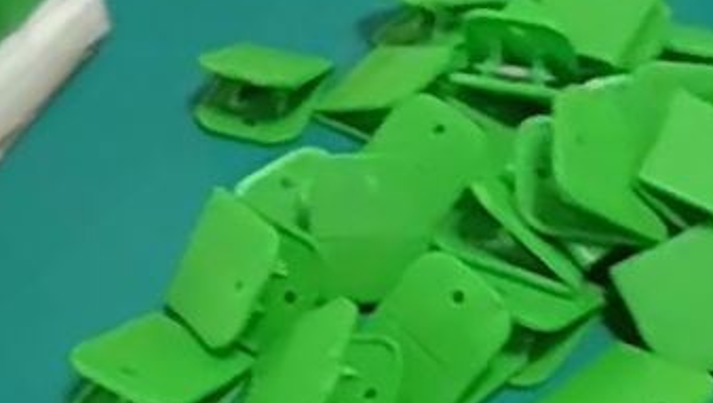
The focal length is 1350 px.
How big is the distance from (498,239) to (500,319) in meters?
0.041

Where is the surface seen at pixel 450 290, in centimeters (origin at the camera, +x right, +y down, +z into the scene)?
(3.3, 3.1, 46.8)

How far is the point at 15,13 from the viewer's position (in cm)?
58.7

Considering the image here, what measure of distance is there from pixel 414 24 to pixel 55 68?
0.160m

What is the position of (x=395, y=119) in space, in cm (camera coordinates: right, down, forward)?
(1.6, -3.3, 53.8)

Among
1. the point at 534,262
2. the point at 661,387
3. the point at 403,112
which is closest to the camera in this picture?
the point at 661,387

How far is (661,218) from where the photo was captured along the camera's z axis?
1.557 feet

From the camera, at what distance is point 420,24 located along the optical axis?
0.615 metres

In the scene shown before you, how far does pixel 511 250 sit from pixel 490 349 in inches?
1.91

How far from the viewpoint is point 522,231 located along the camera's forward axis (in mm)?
477

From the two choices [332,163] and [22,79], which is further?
[22,79]

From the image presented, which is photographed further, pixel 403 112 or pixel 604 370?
pixel 403 112

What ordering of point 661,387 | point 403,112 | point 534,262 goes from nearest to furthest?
point 661,387 < point 534,262 < point 403,112

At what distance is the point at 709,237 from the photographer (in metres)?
0.471

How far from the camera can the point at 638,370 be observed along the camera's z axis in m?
0.453

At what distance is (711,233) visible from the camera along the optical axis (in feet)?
1.544

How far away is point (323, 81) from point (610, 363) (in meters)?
0.195

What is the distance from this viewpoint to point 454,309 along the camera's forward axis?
0.465 m

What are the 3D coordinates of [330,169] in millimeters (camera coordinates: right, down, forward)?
(-10, -12, 506)

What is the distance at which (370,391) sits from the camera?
0.456 metres

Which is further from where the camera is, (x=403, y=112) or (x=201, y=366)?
(x=403, y=112)

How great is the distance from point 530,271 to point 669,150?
6.6 centimetres

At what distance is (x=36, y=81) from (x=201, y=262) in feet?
0.460
